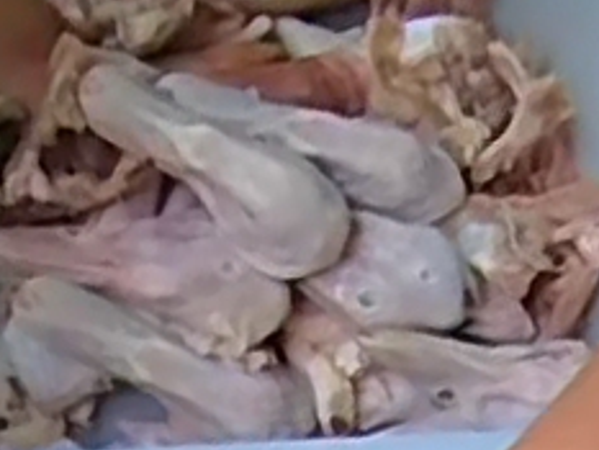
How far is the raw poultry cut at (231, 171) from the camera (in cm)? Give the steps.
Edge pixels: (96, 61), (336, 264)
Actual size: about 13.5 cm
Apparent size = sqrt((336 - 96)^2 + (264 - 61)^2) = 314 px
Focal length: about 1520 px
Depth = focal length * actual size / apparent size = 1520 * 13.5 / 314 = 65.4 cm
